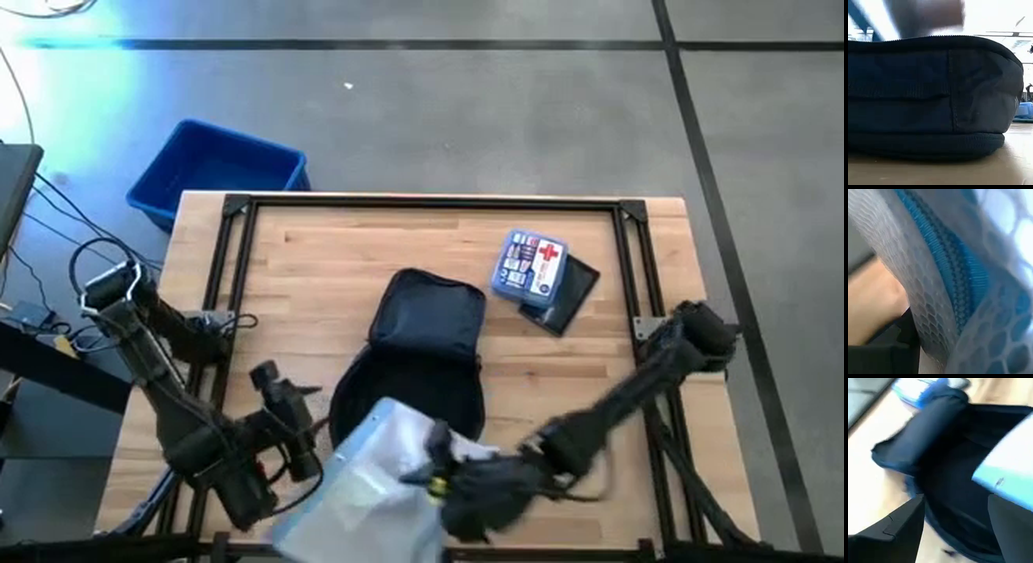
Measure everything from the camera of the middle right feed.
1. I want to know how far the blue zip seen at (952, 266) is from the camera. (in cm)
6.3 centimetres
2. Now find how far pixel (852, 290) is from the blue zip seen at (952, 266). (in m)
0.295 metres
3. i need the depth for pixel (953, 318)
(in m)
0.067 metres
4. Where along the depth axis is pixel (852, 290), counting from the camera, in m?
0.302 metres
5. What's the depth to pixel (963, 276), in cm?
6.3 centimetres
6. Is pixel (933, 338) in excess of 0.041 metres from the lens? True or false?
true
